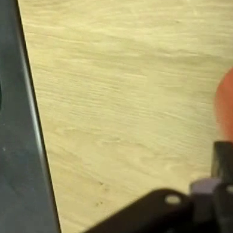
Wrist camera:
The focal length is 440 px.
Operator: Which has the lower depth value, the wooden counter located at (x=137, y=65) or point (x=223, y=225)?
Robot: point (x=223, y=225)
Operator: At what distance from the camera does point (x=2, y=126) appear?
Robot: 21.0 inches
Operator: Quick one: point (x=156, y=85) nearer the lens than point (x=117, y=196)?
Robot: yep
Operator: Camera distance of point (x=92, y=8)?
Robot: 14.7 inches
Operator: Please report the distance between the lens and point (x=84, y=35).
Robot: 15.4 inches
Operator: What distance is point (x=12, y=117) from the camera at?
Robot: 20.2 inches
